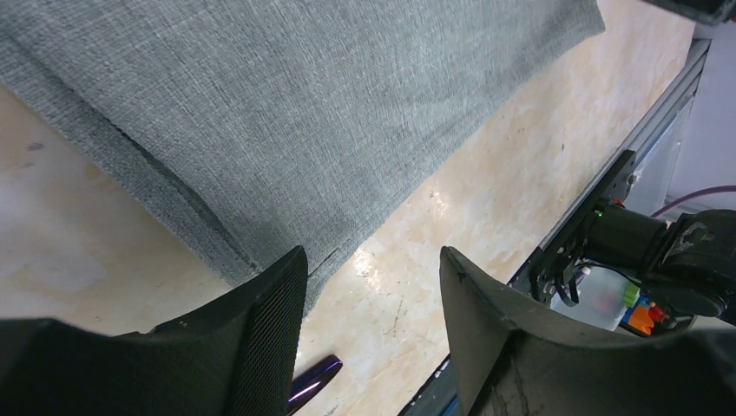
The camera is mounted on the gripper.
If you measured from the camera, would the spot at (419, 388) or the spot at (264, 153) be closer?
The spot at (264, 153) is the nearer one.
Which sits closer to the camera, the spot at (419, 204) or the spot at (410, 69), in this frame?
The spot at (410, 69), it seems.
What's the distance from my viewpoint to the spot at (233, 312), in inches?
Close to 3 inches.
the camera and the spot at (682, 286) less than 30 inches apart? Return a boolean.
true
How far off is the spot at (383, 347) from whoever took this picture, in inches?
About 9 inches.
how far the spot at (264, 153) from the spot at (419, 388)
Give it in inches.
Roughly 9 inches in a straight line.
